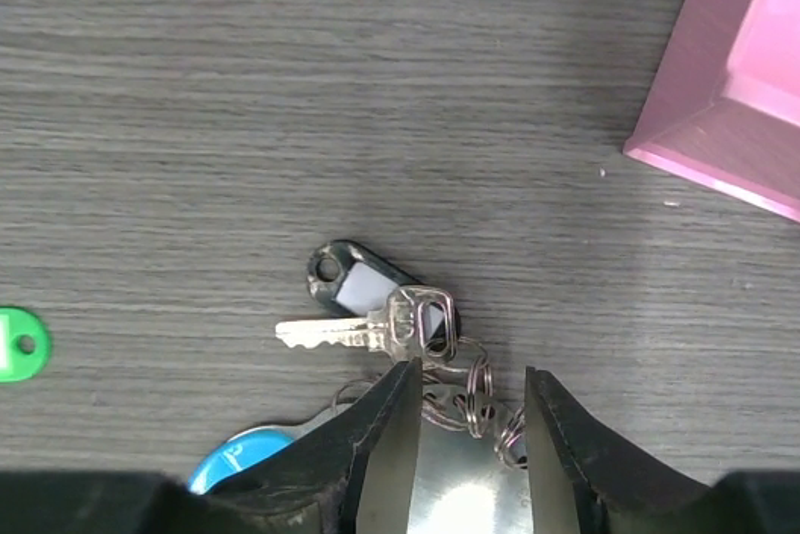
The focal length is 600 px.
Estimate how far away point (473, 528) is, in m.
0.180
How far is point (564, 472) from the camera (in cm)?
8.2
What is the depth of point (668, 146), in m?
0.144
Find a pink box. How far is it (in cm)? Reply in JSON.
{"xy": [790, 134], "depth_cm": 10.1}
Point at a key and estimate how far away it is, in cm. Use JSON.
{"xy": [393, 331], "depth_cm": 17.1}
